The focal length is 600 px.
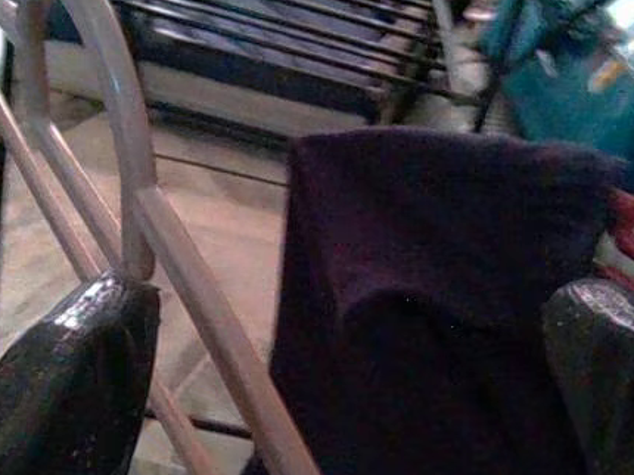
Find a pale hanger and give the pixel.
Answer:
(201, 285)

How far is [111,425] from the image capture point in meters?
0.079

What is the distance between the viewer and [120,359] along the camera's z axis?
0.267ft

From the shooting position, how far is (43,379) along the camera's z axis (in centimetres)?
6.7

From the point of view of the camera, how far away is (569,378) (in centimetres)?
9.3

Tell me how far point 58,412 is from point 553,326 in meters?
0.077

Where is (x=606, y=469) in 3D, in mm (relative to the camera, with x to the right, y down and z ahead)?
(40, 32, 83)

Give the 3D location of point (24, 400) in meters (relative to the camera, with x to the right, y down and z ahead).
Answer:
(-0.032, 0.018, 0.064)

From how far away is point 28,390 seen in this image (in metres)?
0.066

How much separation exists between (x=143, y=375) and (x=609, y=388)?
67 mm

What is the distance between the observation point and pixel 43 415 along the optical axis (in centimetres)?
6.4

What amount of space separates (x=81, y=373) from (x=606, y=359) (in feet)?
0.229

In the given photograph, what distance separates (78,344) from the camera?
73 millimetres

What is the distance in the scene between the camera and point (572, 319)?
0.094 metres
